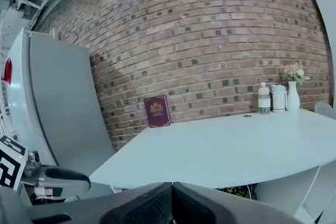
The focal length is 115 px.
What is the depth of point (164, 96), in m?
0.772
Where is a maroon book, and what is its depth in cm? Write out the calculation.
Position in the image: (156, 111)
Opposite edges: (146, 113), (167, 109)
Size in the image = √((167 − 146)² + (113 − 109)²) = 21 px
Actual size ≈ 15.7 cm
Depth = focal length × actual size ÷ size in the image = 115 × 15.7 ÷ 21 = 86.0 cm
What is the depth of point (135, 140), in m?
0.657
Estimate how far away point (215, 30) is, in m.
0.621
